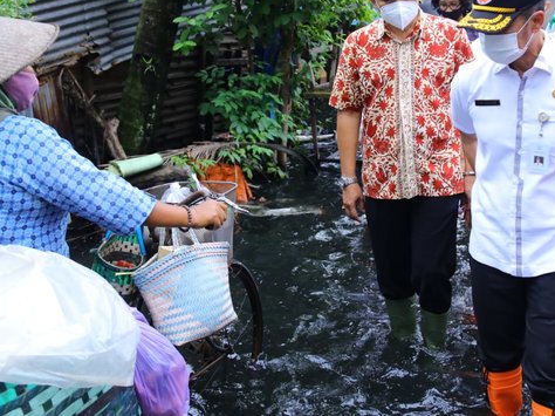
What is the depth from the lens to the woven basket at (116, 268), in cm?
359.0
